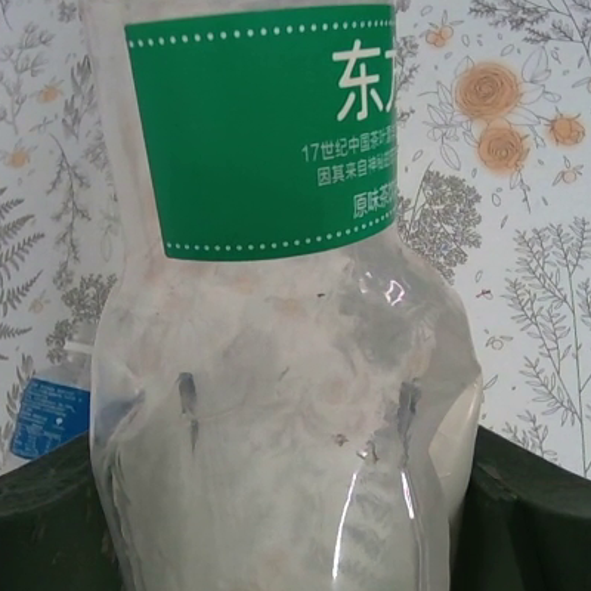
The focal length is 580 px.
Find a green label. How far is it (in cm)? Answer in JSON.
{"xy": [269, 114], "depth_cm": 6.3}
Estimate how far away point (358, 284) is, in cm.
7.5
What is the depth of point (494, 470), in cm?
8.5
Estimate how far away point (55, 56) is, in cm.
46.9
